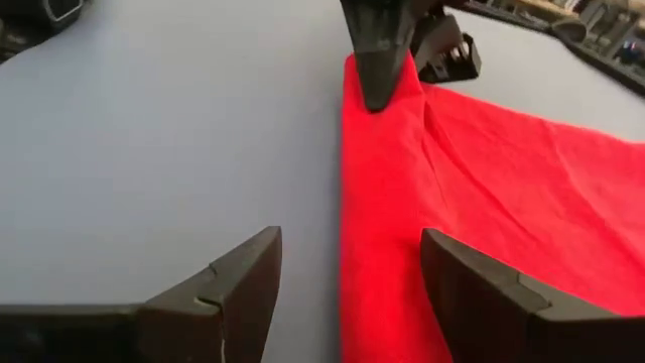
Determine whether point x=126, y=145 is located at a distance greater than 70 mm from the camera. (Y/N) Y
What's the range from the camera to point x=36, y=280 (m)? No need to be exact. 0.11 m
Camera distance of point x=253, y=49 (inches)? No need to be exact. 10 in
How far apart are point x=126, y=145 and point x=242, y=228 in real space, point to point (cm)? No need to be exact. 7 cm
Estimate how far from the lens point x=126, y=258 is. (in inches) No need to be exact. 5 in
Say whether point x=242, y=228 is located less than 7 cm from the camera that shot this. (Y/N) N
